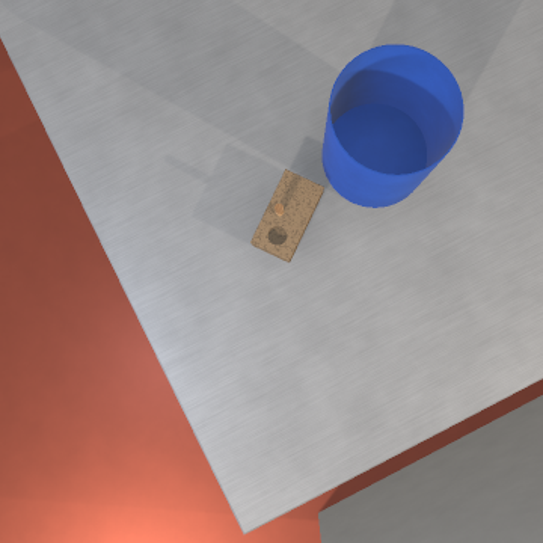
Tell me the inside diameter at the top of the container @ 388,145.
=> about 4.3 inches
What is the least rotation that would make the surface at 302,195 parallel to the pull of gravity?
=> about 90 deg
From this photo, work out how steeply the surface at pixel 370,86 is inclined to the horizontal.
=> about 90 deg
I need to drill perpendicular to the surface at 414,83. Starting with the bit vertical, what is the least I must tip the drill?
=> about 90 deg
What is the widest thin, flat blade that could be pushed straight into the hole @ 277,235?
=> about 0.8 inches
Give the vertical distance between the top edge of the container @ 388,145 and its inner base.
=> about 5.7 inches
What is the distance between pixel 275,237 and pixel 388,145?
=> about 6.1 inches
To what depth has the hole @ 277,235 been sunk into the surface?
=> about 0.3 inches
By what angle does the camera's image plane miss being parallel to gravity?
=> about 85 deg
